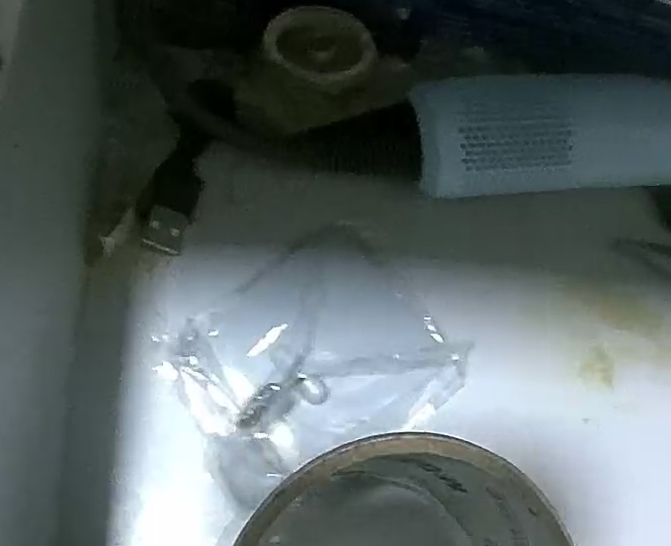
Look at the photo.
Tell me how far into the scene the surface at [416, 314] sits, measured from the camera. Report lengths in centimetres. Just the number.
21.9

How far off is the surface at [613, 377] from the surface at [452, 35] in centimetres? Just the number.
12.3

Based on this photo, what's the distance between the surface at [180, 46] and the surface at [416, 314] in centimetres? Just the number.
11.8

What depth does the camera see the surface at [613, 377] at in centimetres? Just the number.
22.3

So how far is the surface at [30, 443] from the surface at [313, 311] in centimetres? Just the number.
9.2

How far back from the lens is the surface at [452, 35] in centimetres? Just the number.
24.1

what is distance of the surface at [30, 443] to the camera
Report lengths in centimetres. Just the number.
15.4

